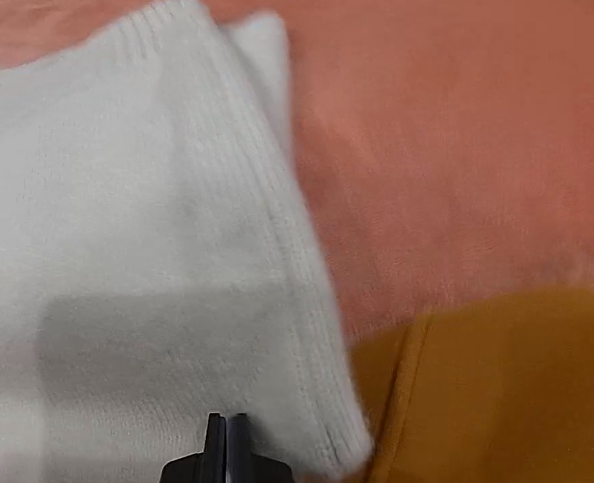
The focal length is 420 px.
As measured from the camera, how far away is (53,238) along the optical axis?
0.136 meters

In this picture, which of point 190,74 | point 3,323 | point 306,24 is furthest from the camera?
point 306,24

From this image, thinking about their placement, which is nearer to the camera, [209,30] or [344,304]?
[344,304]

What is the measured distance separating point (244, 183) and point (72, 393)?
3.52 inches

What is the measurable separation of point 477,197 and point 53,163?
0.562 ft

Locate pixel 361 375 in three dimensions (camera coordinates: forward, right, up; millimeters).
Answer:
(121, 20, -40)

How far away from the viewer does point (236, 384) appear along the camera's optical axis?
0.364ft

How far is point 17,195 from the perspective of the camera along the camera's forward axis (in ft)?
0.490

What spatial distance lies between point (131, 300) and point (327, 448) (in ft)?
0.245

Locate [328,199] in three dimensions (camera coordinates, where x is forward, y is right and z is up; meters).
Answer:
(0.153, 0.012, 0.016)

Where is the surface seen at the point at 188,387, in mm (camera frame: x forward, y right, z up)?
(112, -31, -42)

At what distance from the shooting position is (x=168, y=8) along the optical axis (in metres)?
0.191

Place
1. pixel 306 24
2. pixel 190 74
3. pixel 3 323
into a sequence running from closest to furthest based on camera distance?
pixel 3 323
pixel 190 74
pixel 306 24

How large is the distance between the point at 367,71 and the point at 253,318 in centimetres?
13.5

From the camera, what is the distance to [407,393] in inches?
4.54

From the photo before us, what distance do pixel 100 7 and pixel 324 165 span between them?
258 millimetres

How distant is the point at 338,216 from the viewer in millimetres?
149

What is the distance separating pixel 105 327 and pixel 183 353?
0.093 ft

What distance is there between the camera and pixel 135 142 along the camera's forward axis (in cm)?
15.1

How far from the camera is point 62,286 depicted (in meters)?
0.126

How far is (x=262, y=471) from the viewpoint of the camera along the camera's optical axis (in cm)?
8.2

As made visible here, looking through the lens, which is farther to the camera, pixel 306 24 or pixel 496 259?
pixel 306 24

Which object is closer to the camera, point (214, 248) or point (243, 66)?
point (214, 248)
